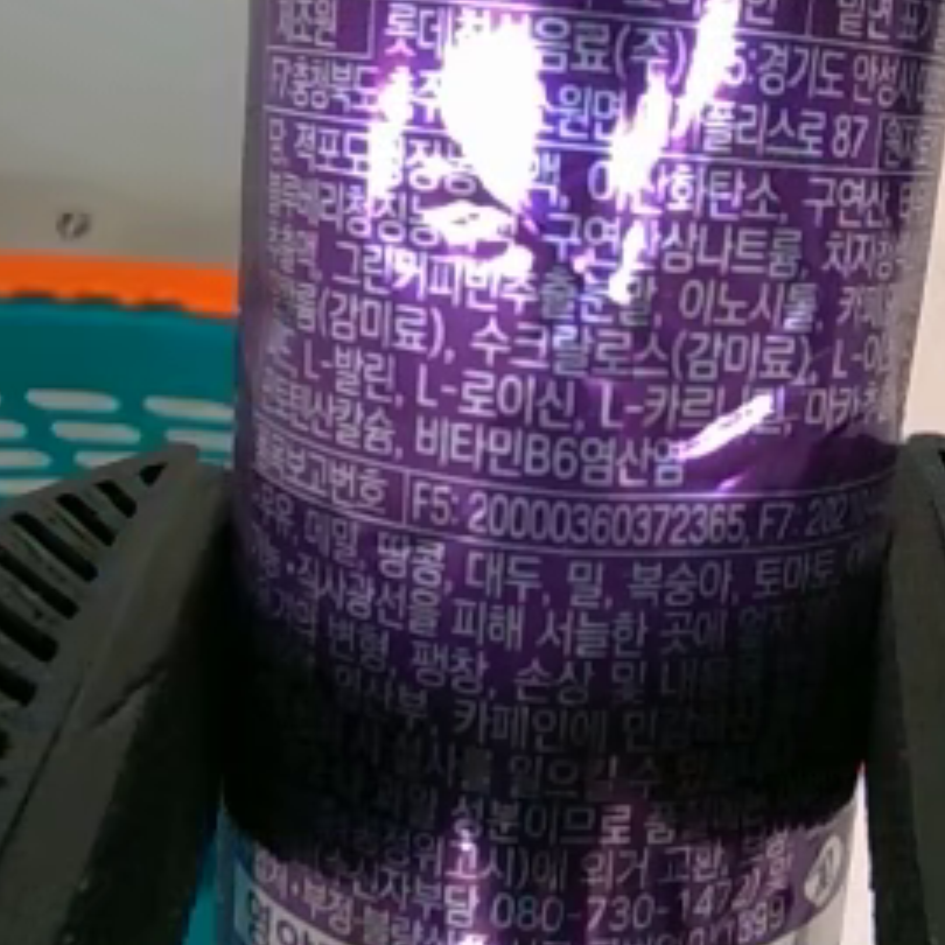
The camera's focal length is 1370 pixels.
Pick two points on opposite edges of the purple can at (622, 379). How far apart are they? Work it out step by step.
Actual size ≈ 5.1 cm
Endpoints: (241, 367), (905, 389)
Size in pixels = √((905 − 241)² + (389 − 367)²) = 664 px
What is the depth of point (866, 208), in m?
0.097
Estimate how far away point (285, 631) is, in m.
0.102
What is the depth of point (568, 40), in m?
0.087
